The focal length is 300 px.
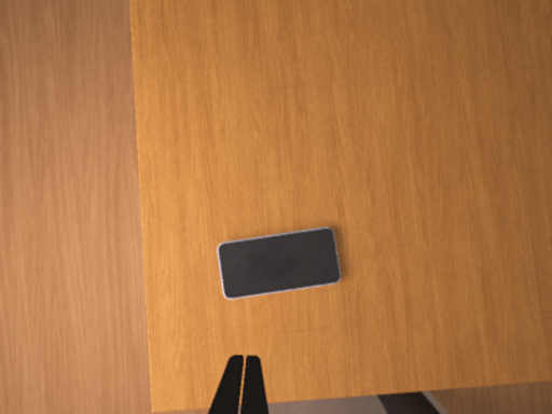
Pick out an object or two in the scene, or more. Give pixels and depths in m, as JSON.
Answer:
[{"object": "phone", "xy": [278, 263], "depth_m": 0.384}]

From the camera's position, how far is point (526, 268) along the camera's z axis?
0.391 metres

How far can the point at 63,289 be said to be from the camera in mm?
1019

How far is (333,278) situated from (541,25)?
45.0 centimetres

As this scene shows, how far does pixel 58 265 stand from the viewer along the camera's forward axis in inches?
40.29

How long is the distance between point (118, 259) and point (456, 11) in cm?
110.0

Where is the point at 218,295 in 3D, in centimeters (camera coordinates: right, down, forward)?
(-7.6, 11.7, 39.1)

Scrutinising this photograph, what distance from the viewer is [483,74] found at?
0.405m

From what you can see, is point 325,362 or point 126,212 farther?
point 126,212

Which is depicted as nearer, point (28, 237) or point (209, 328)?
point (209, 328)

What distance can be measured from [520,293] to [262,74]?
449 millimetres

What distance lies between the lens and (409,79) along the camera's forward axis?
405 mm

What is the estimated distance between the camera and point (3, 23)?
1071 millimetres

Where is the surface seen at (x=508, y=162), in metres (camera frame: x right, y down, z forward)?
(0.312, -0.060, 0.398)

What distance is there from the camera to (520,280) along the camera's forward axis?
0.390m

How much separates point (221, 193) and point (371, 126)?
0.727 feet

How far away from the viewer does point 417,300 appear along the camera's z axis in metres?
0.389
